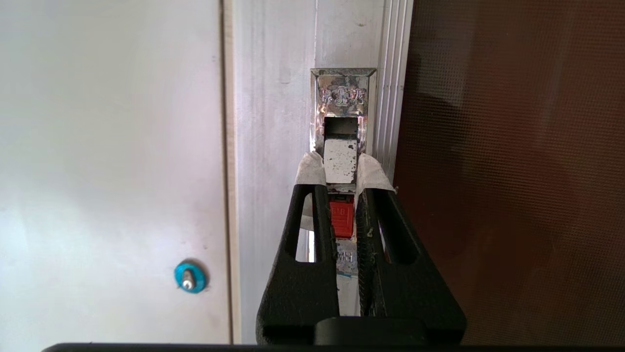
What distance separates point (x=93, y=33) from the camera? Answer in mm. Leave out the unit. 375
Does point (x=201, y=52) sit beyond the 150 mm mark from the camera? Reply YES or NO. YES
Length of the straight line joining point (x=58, y=28) and point (x=110, y=209)? Answer in mm. Leave out the unit. 238
Say how far point (x=201, y=52) is from point (x=214, y=85). Answer in mm. Leave out the unit. 40
what is distance of point (x=86, y=72) to the camera
Answer in mm. Leave out the unit. 390
How far does point (x=93, y=33) sit from point (x=93, y=77)? Answer in mm. Leave out the unit. 52
At what distance from the camera does point (x=214, y=85) appear? Answer in mm. Leave out the unit. 366
How far is point (x=93, y=77) from where the picture was taken? Answer in mm. Leave out the unit. 390
